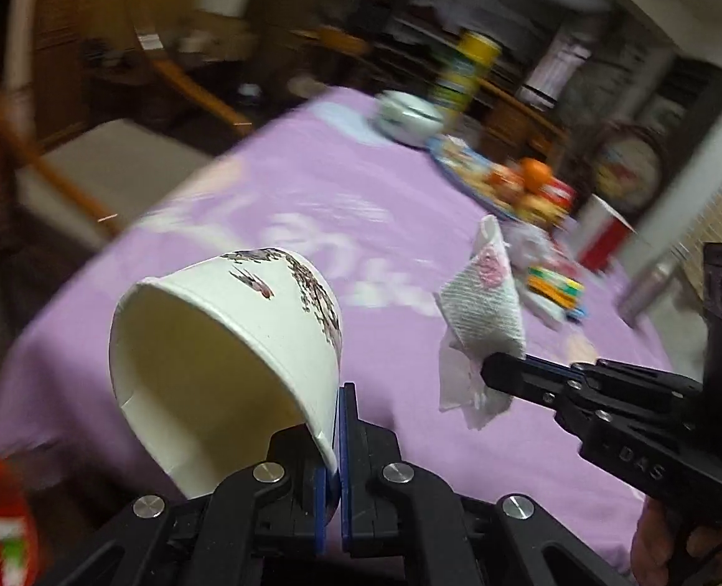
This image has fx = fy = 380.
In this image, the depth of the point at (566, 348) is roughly 467 millimetres.
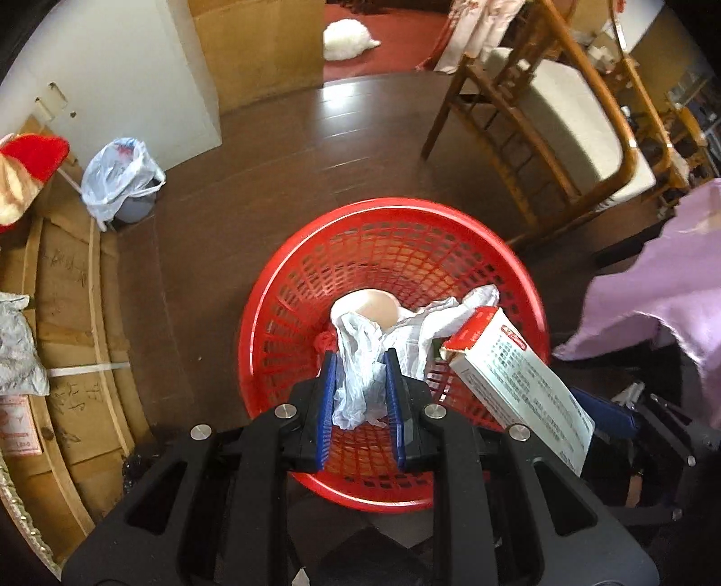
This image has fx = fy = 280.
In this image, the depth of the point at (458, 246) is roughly 198 millimetres.
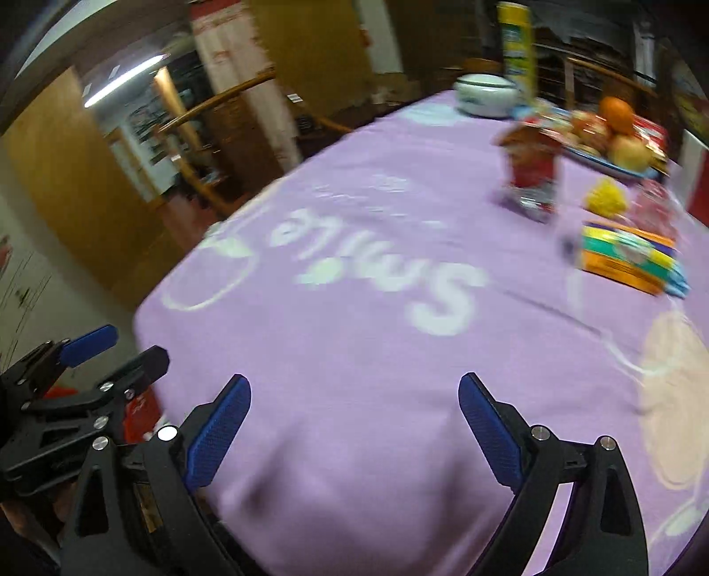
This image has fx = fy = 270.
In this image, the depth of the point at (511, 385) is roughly 148 millimetres.
